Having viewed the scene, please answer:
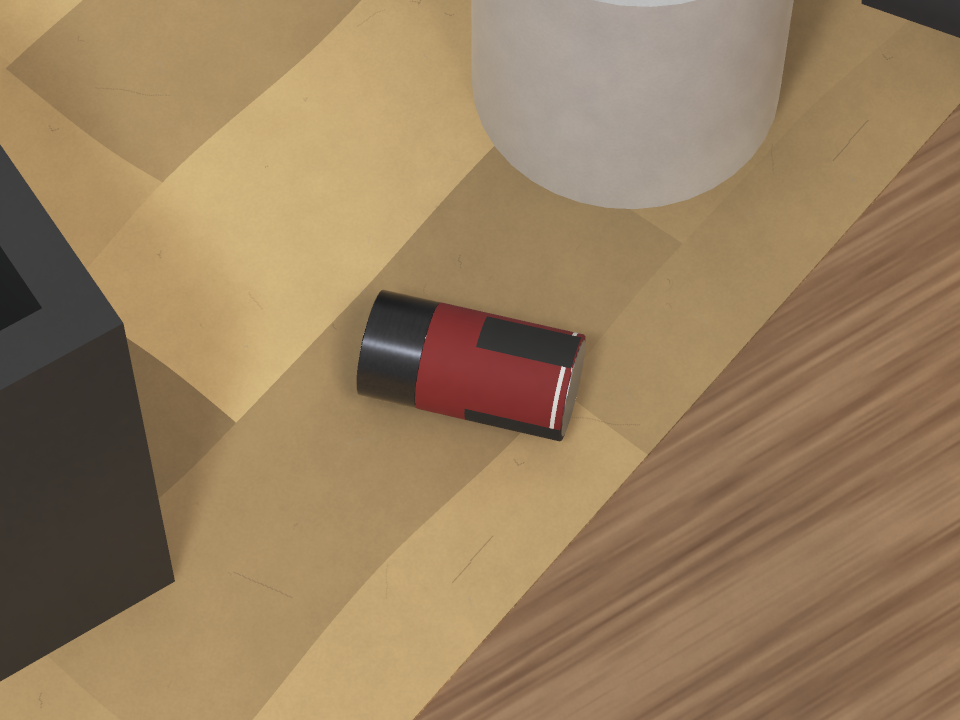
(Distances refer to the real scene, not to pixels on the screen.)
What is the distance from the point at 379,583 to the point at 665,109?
5.16 inches

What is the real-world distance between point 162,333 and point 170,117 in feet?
0.21

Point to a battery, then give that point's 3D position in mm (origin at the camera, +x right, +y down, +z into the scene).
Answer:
(470, 365), at (-2, 1, 723)

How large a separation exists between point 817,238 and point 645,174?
0.153ft

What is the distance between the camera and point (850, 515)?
73.3cm

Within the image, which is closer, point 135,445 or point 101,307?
point 101,307

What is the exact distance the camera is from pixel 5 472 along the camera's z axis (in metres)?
0.64

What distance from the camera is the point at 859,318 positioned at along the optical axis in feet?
2.49

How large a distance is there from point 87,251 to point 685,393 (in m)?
0.15

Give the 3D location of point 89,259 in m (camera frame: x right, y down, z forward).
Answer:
(-0.097, -0.025, 0.766)

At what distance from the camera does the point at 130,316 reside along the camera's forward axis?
758 millimetres

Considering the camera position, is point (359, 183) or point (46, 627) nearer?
point (46, 627)

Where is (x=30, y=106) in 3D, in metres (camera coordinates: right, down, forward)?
(-0.114, -0.064, 0.788)

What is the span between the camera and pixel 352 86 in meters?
0.79

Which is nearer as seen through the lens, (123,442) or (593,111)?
(123,442)

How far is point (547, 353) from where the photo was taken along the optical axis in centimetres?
72.3

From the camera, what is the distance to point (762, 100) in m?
0.76

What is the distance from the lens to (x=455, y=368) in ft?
2.38
